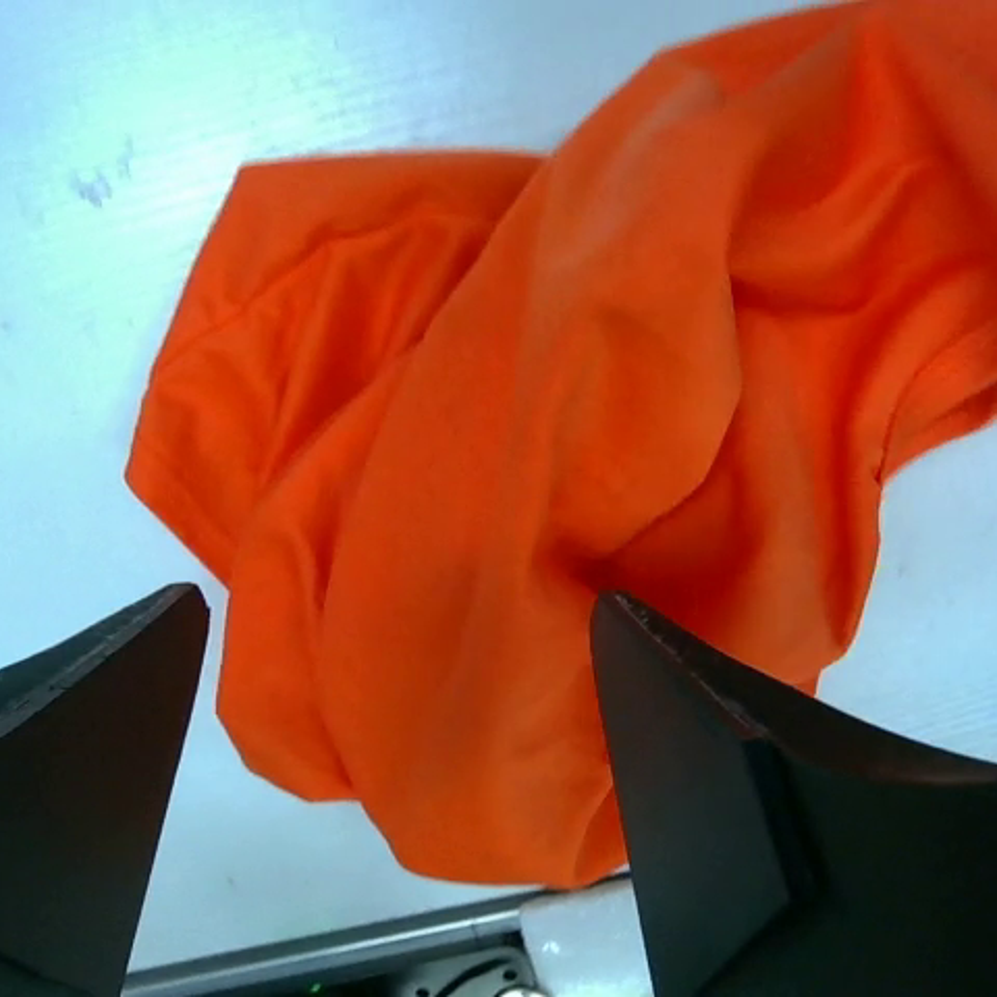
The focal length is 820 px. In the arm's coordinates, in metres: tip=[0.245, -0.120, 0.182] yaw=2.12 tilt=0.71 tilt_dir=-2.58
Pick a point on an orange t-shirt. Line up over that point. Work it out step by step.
Orange t-shirt: pixel (470, 393)
Going straight down, the gripper lands at: (407, 520)
Offset right in the picture ≈ 0.017 m
Offset up in the picture ≈ 0.035 m
Picture right, in the arm's axes = (cos(yaw), sin(yaw)) = (cos(2.12), sin(2.12)) = (-0.522, 0.853)
Picture up, in the arm's axes = (-sin(yaw), cos(yaw)) = (-0.853, -0.522)
Move = offset right · picture right + offset up · picture up = 0.017 · (-0.522, 0.853) + 0.035 · (-0.853, -0.522) = (-0.039, -0.004) m
Goal = tip + move = (0.245, -0.120) + (-0.039, -0.004) = (0.206, -0.124) m
Distance to move = √((-0.039)² + (-0.004)²) = 0.039 m
Already lined up (within 0.02 m)? 0.039 ≥ 0.02, so no
